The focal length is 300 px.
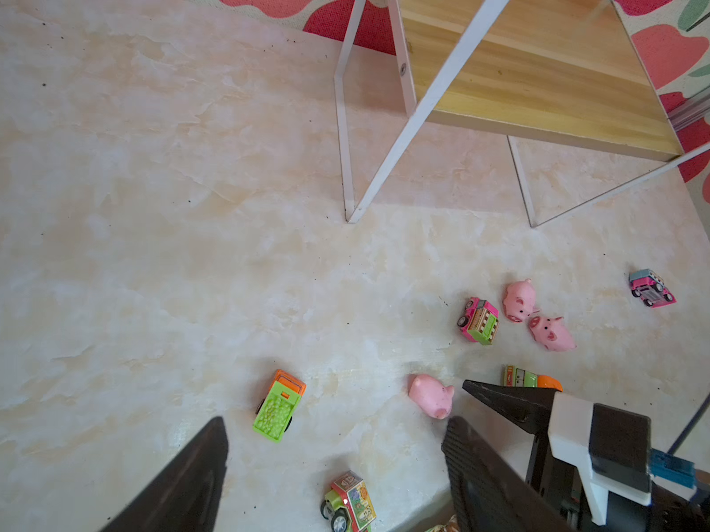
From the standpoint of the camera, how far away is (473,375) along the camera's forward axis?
34.8 centimetres

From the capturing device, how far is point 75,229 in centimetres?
25.3

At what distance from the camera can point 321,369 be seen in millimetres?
292

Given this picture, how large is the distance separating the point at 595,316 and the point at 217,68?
0.584 meters

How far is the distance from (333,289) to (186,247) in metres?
0.151

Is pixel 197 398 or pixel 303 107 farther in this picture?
pixel 303 107

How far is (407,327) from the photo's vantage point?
336 mm

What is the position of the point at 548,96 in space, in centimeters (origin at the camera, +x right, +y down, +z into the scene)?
(16.1, -13.3, 25.6)

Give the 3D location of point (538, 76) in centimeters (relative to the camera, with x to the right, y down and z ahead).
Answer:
(15.5, -15.1, 26.0)

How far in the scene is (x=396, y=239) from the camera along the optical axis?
0.363 metres

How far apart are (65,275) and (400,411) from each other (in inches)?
12.85

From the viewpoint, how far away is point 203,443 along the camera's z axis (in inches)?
3.07

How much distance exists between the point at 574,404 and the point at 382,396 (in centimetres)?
15.9

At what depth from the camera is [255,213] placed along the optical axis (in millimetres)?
313

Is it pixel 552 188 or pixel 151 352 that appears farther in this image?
pixel 552 188

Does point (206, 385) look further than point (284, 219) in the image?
No

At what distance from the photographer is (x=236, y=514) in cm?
23.9

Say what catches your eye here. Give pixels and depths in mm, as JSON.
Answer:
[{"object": "pink-and-green slatted truck", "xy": [479, 319], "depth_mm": 332}]
